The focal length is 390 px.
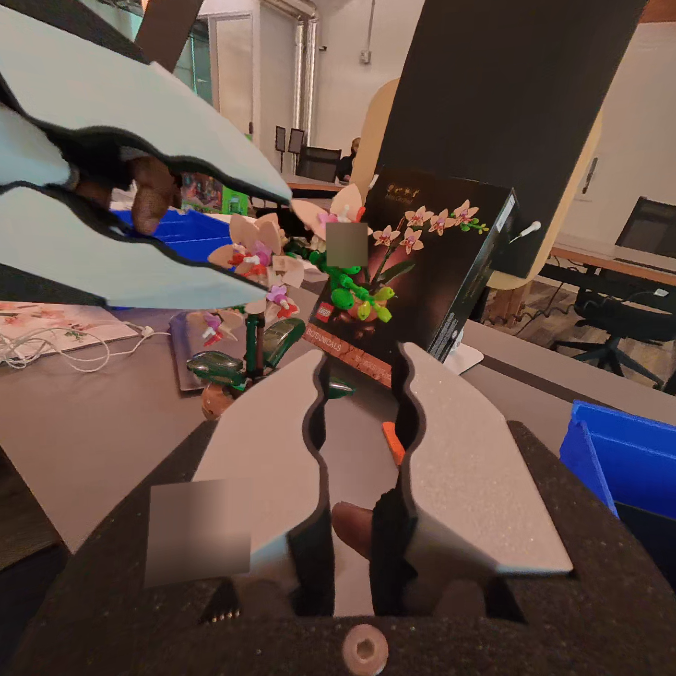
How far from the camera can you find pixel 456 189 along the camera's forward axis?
477mm

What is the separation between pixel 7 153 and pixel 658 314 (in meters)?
2.39

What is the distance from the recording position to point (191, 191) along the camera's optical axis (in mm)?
1252

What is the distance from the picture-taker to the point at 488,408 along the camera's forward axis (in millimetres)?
93

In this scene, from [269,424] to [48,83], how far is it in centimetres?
12.5

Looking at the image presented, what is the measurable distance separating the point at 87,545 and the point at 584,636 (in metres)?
0.08

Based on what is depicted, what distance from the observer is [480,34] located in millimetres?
535

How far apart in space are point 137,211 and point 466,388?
16.4 centimetres

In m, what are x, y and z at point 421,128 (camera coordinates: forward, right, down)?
(0.582, 0.123, -0.291)

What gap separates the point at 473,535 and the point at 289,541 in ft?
0.10

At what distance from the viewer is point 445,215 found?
1.557 feet

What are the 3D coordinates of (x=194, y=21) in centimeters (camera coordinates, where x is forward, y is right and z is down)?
(119.3, -37.5, -83.7)

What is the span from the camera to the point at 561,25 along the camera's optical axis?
47.3cm

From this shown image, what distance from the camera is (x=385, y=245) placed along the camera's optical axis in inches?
20.22

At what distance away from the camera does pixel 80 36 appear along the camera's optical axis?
0.13m

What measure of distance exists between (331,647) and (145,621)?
0.092 ft

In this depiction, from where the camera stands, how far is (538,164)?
1.567ft

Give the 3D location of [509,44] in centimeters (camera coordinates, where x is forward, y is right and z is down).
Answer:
(50.9, 21.5, -35.5)
